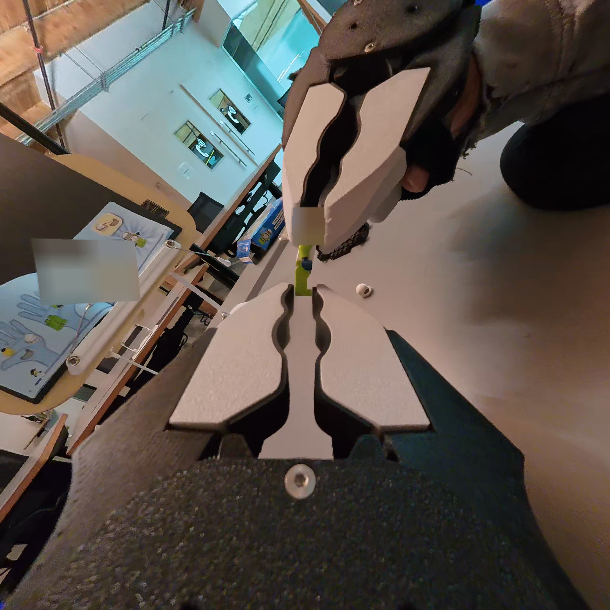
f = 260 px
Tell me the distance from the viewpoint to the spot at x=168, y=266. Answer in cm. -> 38.9 centimetres.
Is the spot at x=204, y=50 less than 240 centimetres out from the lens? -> Nope.
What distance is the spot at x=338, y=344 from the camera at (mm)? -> 88 millimetres.
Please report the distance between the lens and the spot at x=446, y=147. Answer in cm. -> 13.4 centimetres.
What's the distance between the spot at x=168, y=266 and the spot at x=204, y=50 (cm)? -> 661.7 centimetres.
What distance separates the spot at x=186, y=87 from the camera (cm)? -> 458.8 centimetres.
